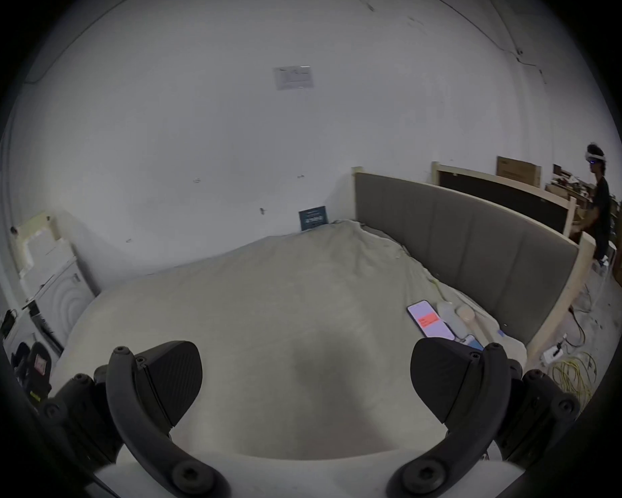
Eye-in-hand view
camera to the spot at [255, 360] distance pls
(in centimetres)
Around 44.1 cm.

Give me the direct distance from the spot at [163, 130] to the spot at [333, 314]. (in centimetres)
About 127.9 cm, straight-line.

Tell me the distance from the camera to the spot at [278, 201]. (in centimetres)
The depth is 112.3 cm.

What's the z-distance of the spot at [291, 95] from the camera in centimetres?
Roughly 86.6 cm from the viewpoint.

Please estimate how far the spot at [278, 201] lies from the spot at [160, 181]. (in centimetres)
They're about 75.6 cm apart.

From the camera's point of view, which is nearer: the spot at [333, 314] or the spot at [189, 105]?
Closer: the spot at [333, 314]

how far between the spot at [255, 360] and the spot at [189, 105]
(in centimetres)
About 126.1 cm.

Depth to the spot at [160, 181], please. (in centimetres)
85.2 cm or so.

